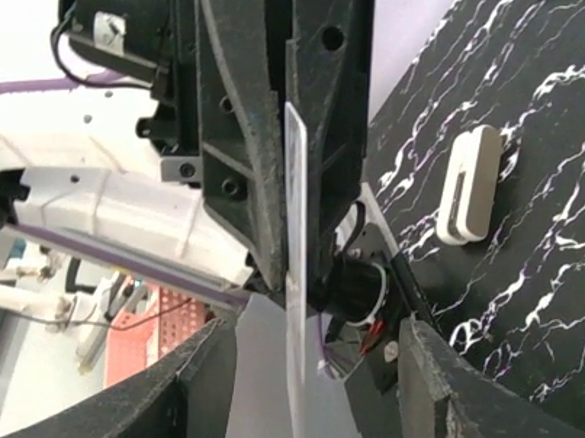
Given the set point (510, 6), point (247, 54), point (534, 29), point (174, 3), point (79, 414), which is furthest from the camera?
point (510, 6)

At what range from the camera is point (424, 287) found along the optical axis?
0.566 m

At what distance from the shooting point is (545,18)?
0.565 m

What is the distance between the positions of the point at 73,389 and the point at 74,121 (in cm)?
257.0

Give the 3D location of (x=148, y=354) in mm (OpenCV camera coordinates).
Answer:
(-212, 203, 946)

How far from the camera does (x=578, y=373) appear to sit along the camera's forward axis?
0.384 m

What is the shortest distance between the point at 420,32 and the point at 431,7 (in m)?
0.031

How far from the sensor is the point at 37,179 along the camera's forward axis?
500 mm

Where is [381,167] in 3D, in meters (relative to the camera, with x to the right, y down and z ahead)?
(0.103, -0.059, 0.726)

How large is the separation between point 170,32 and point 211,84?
0.075 metres

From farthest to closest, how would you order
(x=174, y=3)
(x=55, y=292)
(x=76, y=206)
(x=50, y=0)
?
(x=55, y=292) → (x=50, y=0) → (x=76, y=206) → (x=174, y=3)

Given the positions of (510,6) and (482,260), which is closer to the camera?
(482,260)

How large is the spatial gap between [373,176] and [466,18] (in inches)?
7.91

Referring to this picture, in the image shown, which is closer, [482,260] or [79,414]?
[79,414]

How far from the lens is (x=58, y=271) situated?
1471mm

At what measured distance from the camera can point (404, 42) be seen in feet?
2.582

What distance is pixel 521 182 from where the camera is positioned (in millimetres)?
506

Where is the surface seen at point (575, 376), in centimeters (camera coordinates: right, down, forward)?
(18.2, 10.1, 38.5)

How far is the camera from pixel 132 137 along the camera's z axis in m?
0.381

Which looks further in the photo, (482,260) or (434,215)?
(434,215)

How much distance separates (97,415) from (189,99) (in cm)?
17.6

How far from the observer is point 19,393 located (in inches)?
103.74

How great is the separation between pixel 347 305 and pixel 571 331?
8.87 inches
